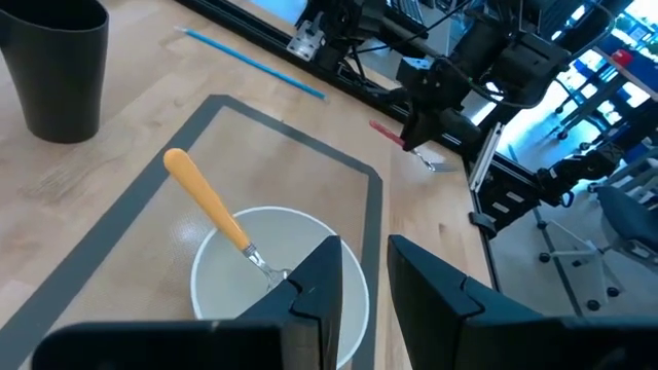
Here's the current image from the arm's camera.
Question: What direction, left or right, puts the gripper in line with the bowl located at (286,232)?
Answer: Easy: left.

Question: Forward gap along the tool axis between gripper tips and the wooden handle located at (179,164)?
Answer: About 14 cm.

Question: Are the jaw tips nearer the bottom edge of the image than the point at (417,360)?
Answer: No.

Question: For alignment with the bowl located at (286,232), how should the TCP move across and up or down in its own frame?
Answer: To center the bowl located at (286,232) on the tool axis, the gripper moves 5 cm left and 10 cm down.

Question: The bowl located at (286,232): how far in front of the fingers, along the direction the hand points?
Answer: Looks like 19 cm.

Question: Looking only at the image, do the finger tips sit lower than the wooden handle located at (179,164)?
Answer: Yes.

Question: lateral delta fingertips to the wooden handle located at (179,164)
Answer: Roughly 12 cm left for the wooden handle located at (179,164).

